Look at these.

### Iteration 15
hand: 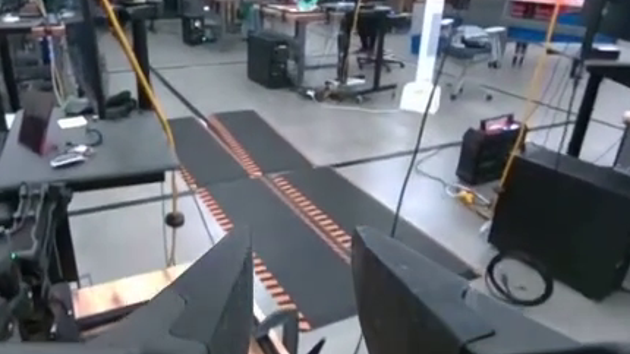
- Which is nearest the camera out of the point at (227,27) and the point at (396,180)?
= point at (396,180)

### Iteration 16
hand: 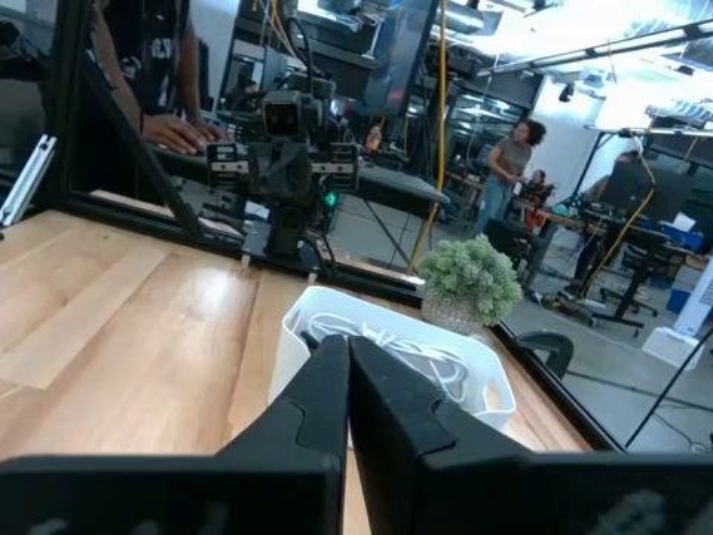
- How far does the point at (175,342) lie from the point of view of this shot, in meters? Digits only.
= 0.46
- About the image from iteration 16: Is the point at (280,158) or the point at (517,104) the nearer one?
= point at (280,158)
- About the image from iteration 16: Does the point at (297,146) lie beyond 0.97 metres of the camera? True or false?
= false
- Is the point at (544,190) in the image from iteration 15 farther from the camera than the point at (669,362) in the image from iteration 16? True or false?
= false
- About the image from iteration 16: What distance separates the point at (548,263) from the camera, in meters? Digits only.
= 5.41
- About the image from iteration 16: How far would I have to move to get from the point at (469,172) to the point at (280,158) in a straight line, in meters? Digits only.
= 5.30
